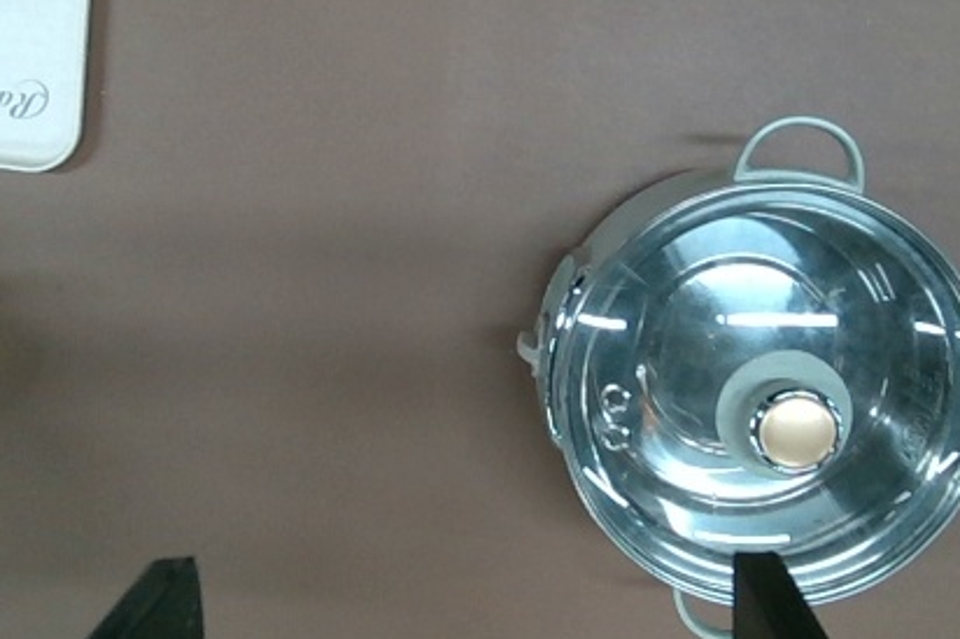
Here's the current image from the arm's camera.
In gripper-forward terms, how far away is the pot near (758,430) from the tips? Report lengths in inches. Leave out the unit.
Answer: 10.6
how far left-right is the pot relative to the hand
Report lengths in inches.
Answer: 5.0 to the right
